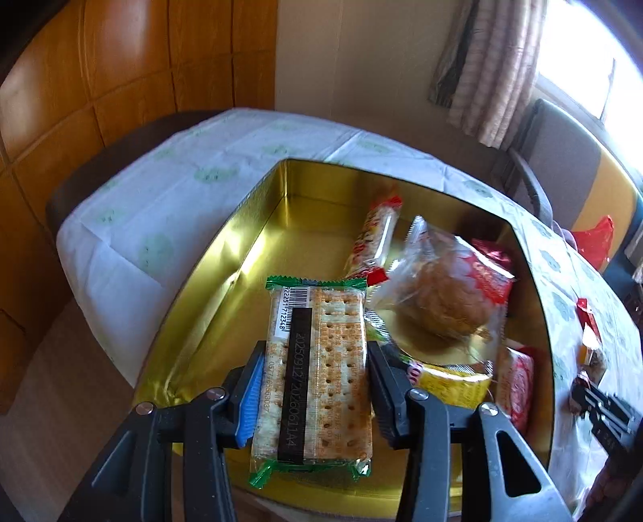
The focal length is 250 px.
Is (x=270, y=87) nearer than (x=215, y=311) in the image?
No

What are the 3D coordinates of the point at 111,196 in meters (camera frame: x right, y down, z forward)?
(-0.342, -0.141, 0.288)

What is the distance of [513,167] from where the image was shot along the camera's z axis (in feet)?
2.555

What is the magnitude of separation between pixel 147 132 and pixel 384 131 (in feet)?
3.973

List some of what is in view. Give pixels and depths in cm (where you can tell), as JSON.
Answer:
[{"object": "bagged bun", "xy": [445, 297], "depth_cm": 16.5}, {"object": "clear cracker pack", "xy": [321, 361]}, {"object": "red-and-white stick pack", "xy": [375, 241], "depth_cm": 20.2}, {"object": "gold-lined box", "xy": [224, 256], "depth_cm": 19.0}]

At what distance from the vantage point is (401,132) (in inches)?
45.25

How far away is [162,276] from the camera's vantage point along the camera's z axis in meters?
0.207

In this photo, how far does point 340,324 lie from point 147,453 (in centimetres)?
9.6

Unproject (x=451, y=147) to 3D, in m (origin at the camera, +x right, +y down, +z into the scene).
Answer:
(0.733, -0.721, 1.050)

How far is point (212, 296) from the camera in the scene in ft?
0.607

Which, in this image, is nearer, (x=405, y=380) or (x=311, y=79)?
(x=405, y=380)

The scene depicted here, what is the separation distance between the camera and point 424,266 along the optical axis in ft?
0.608

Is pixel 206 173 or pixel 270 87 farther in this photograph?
pixel 270 87

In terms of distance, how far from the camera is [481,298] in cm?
15.5

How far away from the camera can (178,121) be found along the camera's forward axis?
0.505m

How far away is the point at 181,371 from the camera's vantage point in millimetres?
153

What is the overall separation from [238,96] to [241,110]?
865 millimetres

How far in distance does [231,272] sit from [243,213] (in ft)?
0.173
